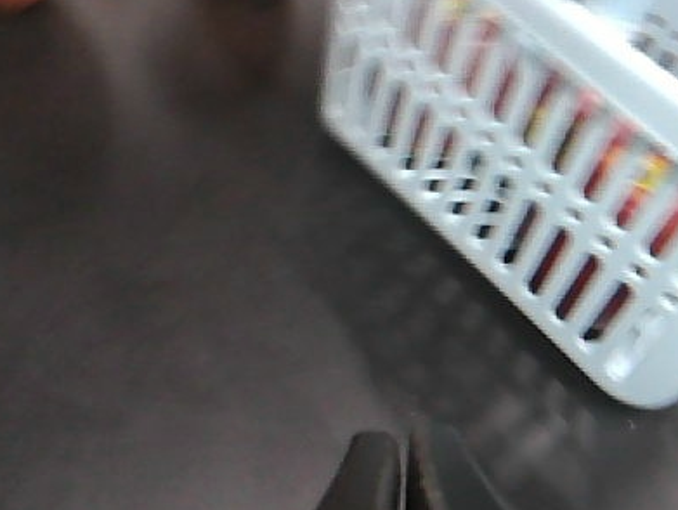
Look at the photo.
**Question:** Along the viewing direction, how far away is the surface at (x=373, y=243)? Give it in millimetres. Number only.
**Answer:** 397

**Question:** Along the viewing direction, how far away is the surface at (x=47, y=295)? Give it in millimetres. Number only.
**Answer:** 342

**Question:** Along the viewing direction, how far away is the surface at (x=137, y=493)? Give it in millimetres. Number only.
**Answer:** 297

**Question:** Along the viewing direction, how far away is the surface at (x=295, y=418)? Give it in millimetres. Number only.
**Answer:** 328

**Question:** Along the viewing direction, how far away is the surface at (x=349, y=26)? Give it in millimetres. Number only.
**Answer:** 373

